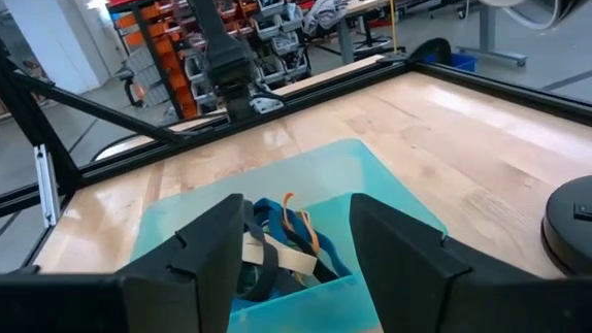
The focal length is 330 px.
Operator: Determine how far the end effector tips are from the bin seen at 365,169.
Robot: 11.0 inches
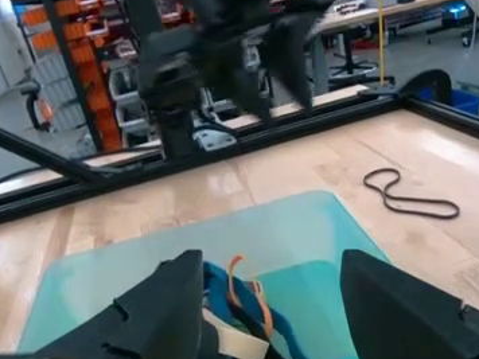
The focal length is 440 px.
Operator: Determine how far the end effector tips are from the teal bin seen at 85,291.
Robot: 11.7 inches
